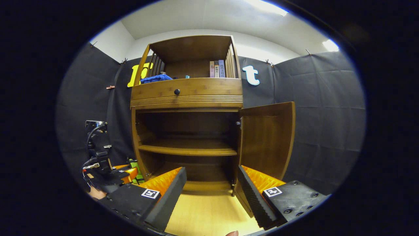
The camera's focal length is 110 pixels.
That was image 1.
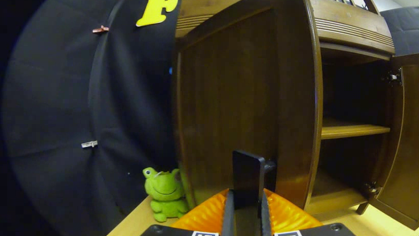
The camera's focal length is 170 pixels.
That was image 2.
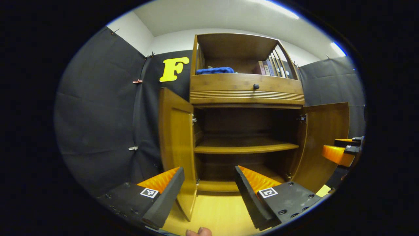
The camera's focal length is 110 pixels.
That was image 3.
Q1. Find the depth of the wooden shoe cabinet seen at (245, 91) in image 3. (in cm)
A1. The camera is 40.6 cm from the wooden shoe cabinet seen at (245, 91) in image 3.

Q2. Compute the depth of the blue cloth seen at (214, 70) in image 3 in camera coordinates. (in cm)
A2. 47.2 cm from the camera.

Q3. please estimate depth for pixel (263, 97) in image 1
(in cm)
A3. The depth is 101.6 cm.

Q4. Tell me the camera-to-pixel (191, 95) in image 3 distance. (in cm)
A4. 44.0 cm.

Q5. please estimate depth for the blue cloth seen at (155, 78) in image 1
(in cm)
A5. The blue cloth seen at (155, 78) in image 1 sits about 46.6 cm away.

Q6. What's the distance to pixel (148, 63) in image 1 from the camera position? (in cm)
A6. 80.6 cm, roughly.

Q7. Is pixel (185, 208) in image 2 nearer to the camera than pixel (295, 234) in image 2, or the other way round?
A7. It's pixel (295, 234) in image 2.

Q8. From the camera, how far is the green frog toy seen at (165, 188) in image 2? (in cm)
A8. Its depth is about 47.8 cm.

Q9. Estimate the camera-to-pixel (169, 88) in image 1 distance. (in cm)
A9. Looks like 42.9 cm.

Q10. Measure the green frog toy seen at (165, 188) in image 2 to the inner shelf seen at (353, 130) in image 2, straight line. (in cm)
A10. 56.8 cm or so.

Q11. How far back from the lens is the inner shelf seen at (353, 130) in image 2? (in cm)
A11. Around 27.3 cm.

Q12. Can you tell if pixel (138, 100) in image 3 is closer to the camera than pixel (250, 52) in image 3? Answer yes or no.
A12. no

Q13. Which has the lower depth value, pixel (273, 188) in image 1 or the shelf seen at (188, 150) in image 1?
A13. Pixel (273, 188) in image 1 is nearer.

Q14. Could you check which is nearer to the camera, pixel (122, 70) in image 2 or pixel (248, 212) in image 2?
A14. Pixel (248, 212) in image 2 is in front.

